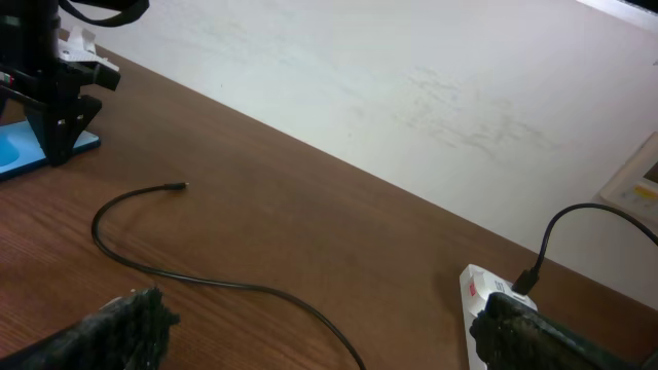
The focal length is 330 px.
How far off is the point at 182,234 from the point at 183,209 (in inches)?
1.61

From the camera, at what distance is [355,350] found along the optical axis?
291mm

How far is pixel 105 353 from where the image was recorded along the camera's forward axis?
0.071 meters

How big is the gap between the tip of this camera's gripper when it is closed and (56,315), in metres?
0.239

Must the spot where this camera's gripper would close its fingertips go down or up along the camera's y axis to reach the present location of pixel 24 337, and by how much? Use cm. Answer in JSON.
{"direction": "down", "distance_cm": 6.4}

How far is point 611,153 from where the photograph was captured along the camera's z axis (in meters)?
0.528

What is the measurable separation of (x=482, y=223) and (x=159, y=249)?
544 millimetres

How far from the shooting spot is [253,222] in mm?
391

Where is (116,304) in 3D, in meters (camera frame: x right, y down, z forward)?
(-0.050, 0.029, 0.079)

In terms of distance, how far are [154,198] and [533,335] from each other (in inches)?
14.70

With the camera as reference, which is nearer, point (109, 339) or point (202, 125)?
point (109, 339)

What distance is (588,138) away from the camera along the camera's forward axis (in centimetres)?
52.7

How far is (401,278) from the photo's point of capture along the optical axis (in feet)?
1.335

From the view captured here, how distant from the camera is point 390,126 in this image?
596mm

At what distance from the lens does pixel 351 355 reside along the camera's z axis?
289 millimetres

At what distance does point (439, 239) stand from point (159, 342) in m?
0.487

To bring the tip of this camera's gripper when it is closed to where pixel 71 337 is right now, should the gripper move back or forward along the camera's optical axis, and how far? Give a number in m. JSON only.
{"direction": "back", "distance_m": 0.031}

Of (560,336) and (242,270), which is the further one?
(242,270)

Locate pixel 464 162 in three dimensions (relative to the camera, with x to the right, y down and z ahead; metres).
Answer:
(0.244, -0.037, 0.588)

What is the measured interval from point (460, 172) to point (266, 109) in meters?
0.376

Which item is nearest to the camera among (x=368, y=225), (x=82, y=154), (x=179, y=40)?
(x=82, y=154)

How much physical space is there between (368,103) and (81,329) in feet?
1.852

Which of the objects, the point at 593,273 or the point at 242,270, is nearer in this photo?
the point at 242,270

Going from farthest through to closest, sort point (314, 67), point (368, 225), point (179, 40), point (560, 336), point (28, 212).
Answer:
1. point (179, 40)
2. point (314, 67)
3. point (368, 225)
4. point (28, 212)
5. point (560, 336)

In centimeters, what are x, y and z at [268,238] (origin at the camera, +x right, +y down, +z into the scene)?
(-6.5, 6.2, 37.9)

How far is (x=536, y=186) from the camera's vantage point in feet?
1.880

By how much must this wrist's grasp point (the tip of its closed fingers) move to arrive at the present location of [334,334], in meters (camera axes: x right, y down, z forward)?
(0.008, 0.102, 0.207)
